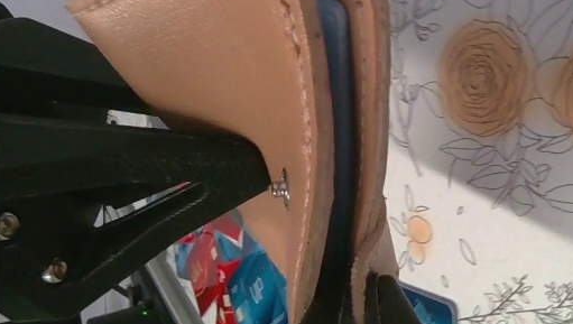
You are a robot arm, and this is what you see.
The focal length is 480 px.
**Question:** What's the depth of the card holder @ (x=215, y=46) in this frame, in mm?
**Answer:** 89 millimetres.

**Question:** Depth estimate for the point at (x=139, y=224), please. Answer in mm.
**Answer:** 140 millimetres.

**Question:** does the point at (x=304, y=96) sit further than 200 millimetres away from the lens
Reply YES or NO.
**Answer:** NO.

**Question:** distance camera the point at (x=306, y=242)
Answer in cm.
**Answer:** 8.4 centimetres.

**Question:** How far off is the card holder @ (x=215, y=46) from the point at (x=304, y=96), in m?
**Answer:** 0.022 metres.

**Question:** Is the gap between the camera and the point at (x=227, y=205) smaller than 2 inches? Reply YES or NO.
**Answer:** NO.

